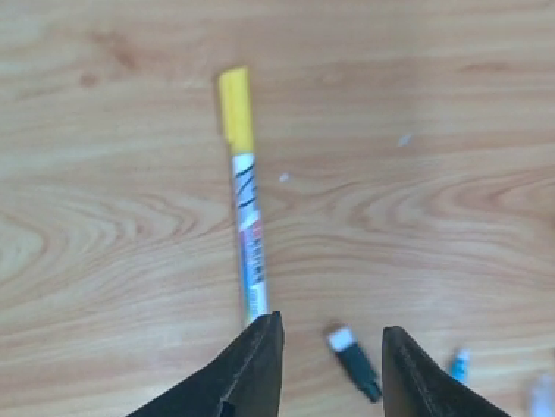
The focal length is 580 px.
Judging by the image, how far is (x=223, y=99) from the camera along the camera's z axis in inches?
11.08

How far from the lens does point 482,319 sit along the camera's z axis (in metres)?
0.293

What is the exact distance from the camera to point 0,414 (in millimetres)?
282

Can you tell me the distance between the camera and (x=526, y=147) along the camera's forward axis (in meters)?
0.296

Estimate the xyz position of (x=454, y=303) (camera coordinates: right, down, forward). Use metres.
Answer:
(0.093, 0.050, 0.292)

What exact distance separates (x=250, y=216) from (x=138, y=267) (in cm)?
6.1

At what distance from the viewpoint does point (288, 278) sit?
0.948ft

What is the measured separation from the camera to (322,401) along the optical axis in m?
0.288

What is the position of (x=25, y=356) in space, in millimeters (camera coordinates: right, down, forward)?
(-121, 72, 283)

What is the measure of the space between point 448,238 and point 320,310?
0.077 m

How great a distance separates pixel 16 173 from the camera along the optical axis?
0.285 metres

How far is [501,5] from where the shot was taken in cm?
29.7

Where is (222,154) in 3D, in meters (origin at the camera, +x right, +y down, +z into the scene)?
(-0.026, -0.026, 0.290)

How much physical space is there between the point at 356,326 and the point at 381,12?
0.525ft

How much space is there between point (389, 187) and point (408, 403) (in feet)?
0.695

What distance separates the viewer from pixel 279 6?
0.960 feet

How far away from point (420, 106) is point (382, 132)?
2.4 centimetres

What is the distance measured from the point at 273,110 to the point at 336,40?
4.8 centimetres
